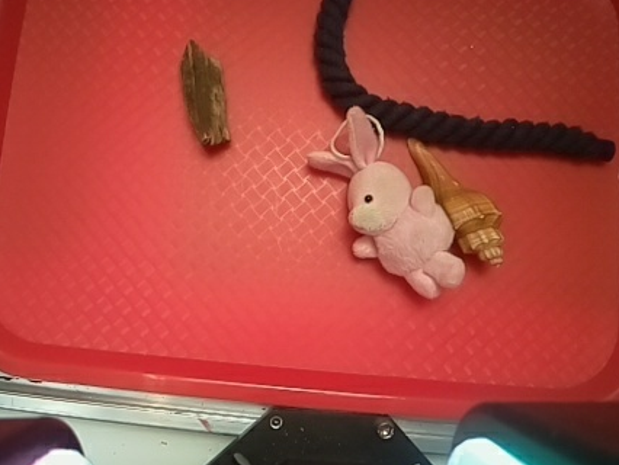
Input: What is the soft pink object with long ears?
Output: A toy rabbit
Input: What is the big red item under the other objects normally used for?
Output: It is normally used for carrying or holding things.
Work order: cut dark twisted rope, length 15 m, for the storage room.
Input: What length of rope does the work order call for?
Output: 15 m
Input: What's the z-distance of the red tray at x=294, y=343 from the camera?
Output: 278 millimeters
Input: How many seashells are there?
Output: There is one seashell.
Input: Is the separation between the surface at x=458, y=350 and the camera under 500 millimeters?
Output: yep
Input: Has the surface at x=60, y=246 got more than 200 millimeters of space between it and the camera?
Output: yep
